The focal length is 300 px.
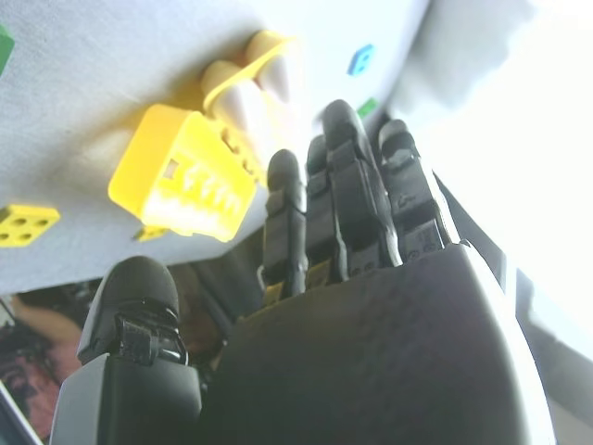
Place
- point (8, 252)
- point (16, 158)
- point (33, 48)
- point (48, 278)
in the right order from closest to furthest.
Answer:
point (33, 48) → point (16, 158) → point (8, 252) → point (48, 278)

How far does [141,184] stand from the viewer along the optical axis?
0.21 meters

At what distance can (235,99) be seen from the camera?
22.6cm

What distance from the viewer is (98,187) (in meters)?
0.26

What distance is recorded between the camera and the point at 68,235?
0.29 m

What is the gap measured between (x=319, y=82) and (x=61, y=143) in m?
0.27

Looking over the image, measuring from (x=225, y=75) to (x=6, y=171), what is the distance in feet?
0.51

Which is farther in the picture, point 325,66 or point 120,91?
point 325,66

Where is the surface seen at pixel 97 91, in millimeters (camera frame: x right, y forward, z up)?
(-137, 188, 91)

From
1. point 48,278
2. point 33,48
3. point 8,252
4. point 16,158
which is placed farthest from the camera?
point 48,278

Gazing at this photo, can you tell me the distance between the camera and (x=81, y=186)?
247 millimetres

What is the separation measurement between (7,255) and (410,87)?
0.64 m

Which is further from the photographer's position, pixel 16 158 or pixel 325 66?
pixel 325 66

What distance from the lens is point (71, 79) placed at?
170 millimetres

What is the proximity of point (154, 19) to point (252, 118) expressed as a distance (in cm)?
8.3

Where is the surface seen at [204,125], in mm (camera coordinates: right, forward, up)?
(-89, 240, 88)

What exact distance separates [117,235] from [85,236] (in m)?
0.04

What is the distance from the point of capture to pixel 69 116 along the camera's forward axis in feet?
0.62

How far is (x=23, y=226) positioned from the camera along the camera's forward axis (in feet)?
0.76

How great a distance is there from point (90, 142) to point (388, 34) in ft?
1.22

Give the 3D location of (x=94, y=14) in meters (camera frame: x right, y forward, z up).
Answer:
(-0.113, 0.151, 0.113)

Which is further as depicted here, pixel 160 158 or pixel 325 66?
pixel 325 66

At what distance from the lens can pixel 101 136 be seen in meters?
0.22
